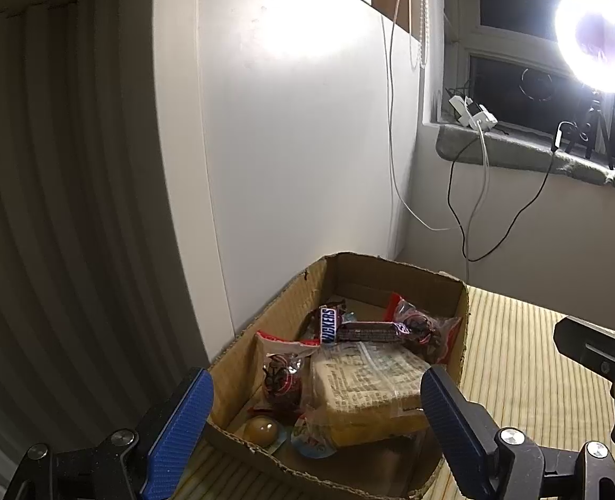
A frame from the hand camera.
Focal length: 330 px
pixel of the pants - No pants in this image.
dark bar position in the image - (370, 330)
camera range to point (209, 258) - 21.8 centimeters.
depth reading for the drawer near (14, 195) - Not in this picture.
